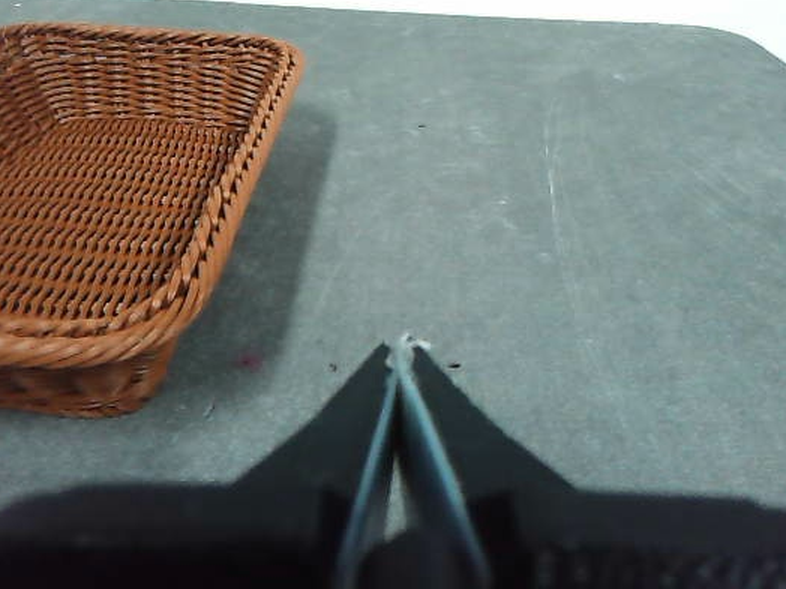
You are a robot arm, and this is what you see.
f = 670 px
hand lined up w/ the basket at pixel (222, 215) to within 41 millimetres? (Y/N)
N.
would 200 millimetres of forward travel leave the gripper short of the basket at pixel (222, 215)
(Y/N)
N.
